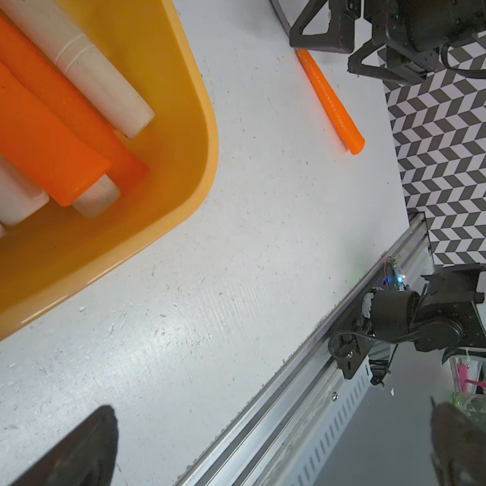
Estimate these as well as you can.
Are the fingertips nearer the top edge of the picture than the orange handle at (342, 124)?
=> no
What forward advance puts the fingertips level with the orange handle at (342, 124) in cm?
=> 36.9 centimeters
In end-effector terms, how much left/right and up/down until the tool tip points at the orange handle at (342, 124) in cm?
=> 12.4 centimeters right; 1.2 centimeters up
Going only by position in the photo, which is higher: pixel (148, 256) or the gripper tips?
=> pixel (148, 256)
